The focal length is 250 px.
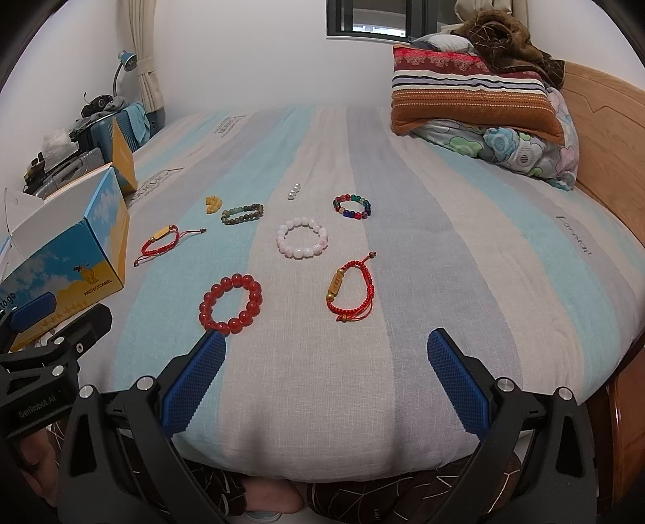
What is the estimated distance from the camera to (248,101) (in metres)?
1.053

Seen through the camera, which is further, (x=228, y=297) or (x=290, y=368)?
(x=228, y=297)

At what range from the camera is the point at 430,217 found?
0.373 metres

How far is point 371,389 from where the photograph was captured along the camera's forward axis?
0.603 feet

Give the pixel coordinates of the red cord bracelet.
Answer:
(350, 291)

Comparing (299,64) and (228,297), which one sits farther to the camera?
(299,64)

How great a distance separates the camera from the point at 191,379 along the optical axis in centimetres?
7.4

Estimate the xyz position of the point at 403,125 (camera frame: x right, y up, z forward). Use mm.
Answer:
(279, 515, 805)

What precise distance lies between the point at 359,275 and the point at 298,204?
0.582ft

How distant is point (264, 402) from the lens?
0.571 feet

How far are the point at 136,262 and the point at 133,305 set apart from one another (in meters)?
0.081

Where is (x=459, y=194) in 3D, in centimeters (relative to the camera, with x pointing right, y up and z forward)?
(27.0, 14.1, 45.0)

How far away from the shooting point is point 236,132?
33.78 inches

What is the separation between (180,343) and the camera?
8.17 inches

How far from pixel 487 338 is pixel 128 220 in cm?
60.5

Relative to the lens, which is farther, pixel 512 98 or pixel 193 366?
pixel 512 98

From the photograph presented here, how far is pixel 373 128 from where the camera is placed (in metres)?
0.864

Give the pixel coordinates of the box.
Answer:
[73, 258]

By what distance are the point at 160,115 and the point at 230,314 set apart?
1.515 metres
